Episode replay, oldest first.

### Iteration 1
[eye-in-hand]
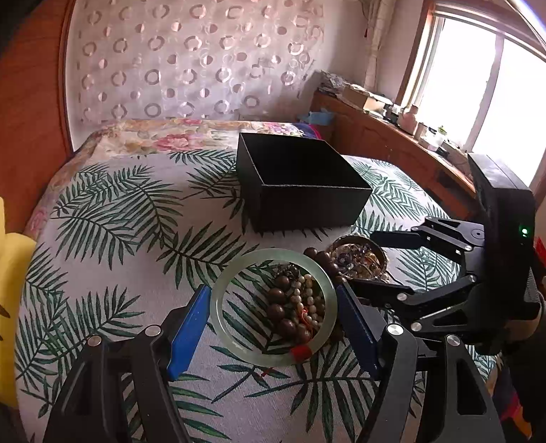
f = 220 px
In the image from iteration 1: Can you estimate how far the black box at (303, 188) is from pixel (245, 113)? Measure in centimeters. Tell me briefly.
204.9cm or so.
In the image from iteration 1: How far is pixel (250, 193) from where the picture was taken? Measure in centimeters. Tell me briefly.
Depth: 21.8cm.

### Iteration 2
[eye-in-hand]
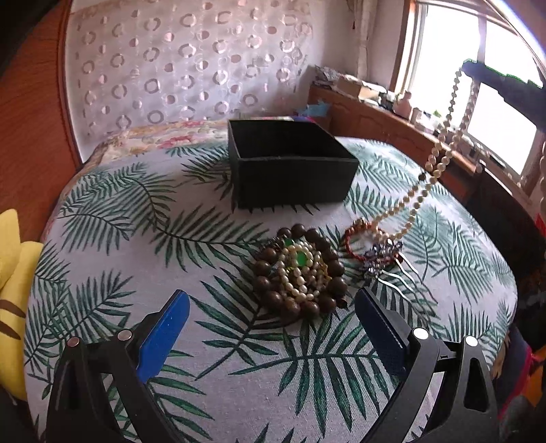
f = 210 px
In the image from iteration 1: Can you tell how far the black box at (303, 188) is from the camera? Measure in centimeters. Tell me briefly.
About 19.3cm from the camera.
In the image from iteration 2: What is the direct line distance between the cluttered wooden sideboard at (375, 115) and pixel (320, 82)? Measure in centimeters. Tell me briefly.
Roughly 89.1cm.

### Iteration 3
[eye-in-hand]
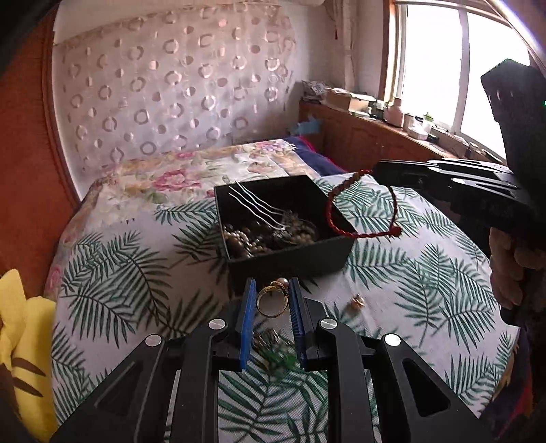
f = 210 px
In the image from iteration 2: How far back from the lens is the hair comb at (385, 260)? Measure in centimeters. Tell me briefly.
Roughly 17.2cm.
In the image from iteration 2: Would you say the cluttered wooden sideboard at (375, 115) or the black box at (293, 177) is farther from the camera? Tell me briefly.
The cluttered wooden sideboard is more distant.
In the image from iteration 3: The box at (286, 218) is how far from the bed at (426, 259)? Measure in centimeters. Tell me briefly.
I get 21.3cm.
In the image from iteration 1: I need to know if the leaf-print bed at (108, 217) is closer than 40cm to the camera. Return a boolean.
True
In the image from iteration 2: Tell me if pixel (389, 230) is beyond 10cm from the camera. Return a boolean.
True
